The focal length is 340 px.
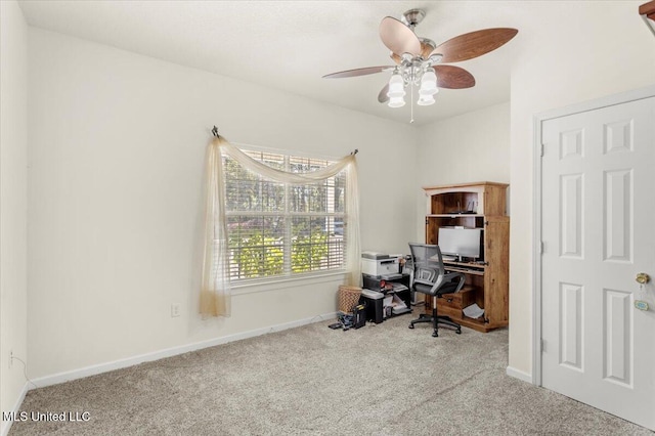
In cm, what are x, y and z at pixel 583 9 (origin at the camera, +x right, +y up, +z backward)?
(174, 141, -229)

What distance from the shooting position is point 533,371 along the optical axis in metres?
2.63

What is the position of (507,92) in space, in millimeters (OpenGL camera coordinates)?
(2076, 1449, -3891)

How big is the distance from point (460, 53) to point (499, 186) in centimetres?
246

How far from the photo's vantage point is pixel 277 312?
3869 millimetres

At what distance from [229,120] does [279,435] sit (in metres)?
2.89

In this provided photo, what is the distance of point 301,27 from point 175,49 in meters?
1.19

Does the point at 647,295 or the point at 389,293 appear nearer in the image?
the point at 647,295

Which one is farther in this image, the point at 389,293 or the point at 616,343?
the point at 389,293

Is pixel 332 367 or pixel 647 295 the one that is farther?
pixel 332 367

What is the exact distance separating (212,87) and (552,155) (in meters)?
3.13

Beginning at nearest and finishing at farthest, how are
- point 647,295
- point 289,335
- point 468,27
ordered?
point 647,295 → point 468,27 → point 289,335

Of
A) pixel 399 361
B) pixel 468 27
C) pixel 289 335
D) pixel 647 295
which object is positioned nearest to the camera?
pixel 647 295

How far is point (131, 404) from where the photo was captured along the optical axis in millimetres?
2340

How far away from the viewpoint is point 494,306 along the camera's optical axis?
385 centimetres

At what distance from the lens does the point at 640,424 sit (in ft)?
6.93

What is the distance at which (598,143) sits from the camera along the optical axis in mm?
2305

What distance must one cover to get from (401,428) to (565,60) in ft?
9.16

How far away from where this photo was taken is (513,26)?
2477 millimetres

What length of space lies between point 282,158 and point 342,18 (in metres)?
1.79

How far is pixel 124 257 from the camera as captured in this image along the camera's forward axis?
294 centimetres

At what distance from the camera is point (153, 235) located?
10.1ft

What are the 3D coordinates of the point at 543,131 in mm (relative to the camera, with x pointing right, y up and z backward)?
(1668, 667, -2594)
